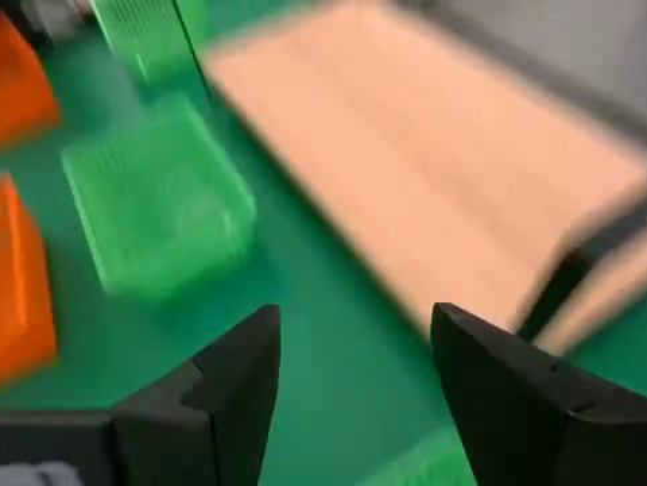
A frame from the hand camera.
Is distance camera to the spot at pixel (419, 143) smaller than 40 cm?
yes

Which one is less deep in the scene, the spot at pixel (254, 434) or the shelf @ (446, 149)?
the spot at pixel (254, 434)

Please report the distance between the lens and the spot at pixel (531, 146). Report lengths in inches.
11.5 in

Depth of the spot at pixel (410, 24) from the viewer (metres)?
0.384 m

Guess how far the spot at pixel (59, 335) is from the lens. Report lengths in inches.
12.3 in

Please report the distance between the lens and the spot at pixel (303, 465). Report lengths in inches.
9.8 in

